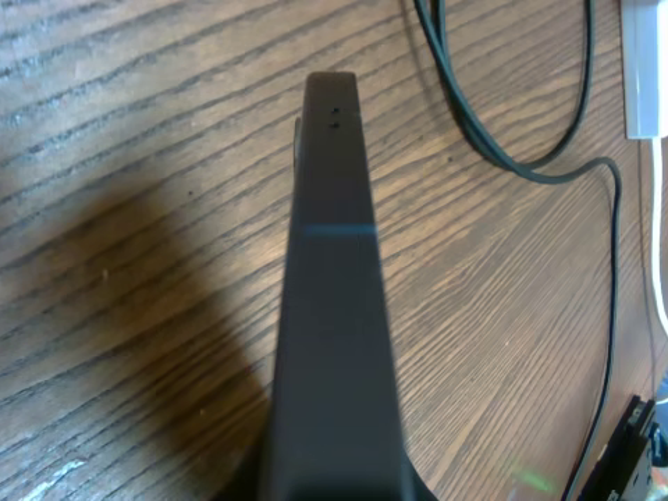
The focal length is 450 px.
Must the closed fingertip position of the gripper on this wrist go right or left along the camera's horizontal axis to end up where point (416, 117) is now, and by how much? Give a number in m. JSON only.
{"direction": "right", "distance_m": 0.037}

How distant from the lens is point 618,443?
441mm

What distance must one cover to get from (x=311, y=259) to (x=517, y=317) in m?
0.257

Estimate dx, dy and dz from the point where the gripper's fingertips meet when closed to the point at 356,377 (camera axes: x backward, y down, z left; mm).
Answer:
(46, -20, -3)

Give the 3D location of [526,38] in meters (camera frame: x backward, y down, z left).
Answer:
(-0.253, -0.120, -0.109)

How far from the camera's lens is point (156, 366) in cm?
13.8

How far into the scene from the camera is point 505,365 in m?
0.285

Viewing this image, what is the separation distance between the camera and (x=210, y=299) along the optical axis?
0.482ft

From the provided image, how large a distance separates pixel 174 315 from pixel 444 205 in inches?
5.45

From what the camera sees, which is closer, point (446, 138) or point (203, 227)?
point (203, 227)

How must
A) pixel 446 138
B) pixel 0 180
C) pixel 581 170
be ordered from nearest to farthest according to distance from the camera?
pixel 0 180 → pixel 446 138 → pixel 581 170

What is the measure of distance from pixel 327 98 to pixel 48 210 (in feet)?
0.253

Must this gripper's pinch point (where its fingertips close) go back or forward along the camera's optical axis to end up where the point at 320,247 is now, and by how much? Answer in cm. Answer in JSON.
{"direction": "back", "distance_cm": 3.2}

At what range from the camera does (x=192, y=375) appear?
5.75 inches

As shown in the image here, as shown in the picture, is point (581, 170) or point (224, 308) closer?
point (224, 308)

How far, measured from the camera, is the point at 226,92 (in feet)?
0.466

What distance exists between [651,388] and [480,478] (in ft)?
1.230

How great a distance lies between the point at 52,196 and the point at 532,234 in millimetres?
261

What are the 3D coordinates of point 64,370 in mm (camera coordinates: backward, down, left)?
(-121, 33, 73)

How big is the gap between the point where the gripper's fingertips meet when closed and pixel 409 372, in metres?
0.133

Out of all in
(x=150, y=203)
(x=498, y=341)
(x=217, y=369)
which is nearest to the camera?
(x=150, y=203)

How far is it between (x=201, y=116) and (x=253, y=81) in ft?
0.074

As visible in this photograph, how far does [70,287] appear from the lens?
0.394ft

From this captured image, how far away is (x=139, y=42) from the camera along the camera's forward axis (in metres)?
0.124

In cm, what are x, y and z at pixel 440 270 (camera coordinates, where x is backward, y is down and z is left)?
(-22.7, 1.0, -5.3)

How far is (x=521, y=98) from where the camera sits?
256mm

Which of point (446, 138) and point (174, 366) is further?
point (446, 138)
